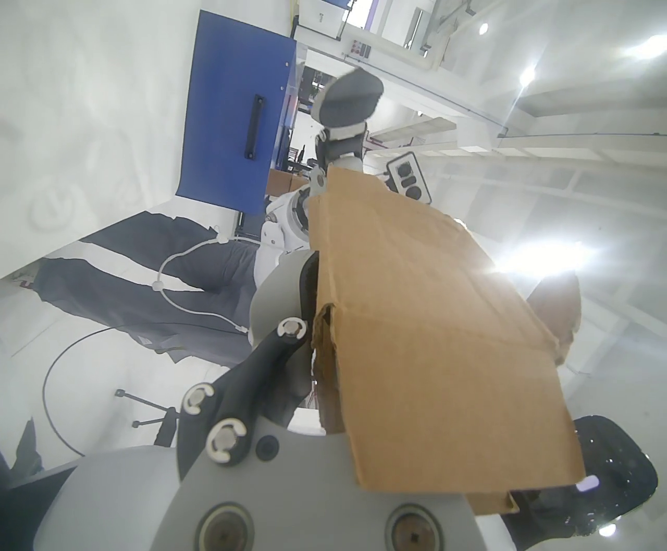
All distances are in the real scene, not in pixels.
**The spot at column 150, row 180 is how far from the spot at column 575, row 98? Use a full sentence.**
A straight line from the spot at column 575, row 98 to the spot at column 150, row 180 would be 6378 mm long.

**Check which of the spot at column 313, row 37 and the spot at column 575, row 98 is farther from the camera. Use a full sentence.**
Between the spot at column 313, row 37 and the spot at column 575, row 98, the greater distance from the camera belongs to the spot at column 313, row 37.

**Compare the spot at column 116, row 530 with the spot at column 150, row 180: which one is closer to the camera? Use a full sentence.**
Of the spot at column 116, row 530 and the spot at column 150, row 180, nearest the camera position is the spot at column 116, row 530.

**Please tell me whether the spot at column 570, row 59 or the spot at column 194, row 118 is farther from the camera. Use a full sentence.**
Checking the spot at column 570, row 59 against the spot at column 194, row 118, the farther from the camera turns out to be the spot at column 570, row 59.

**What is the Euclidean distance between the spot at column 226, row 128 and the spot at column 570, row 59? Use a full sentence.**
A string stretched from the spot at column 226, row 128 to the spot at column 570, row 59 would measure 5918 mm.

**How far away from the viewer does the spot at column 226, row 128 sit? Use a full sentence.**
The spot at column 226, row 128 has a depth from the camera of 549 mm.

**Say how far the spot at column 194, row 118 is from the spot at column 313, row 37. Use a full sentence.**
The spot at column 194, row 118 and the spot at column 313, row 37 sit about 6185 mm from each other.

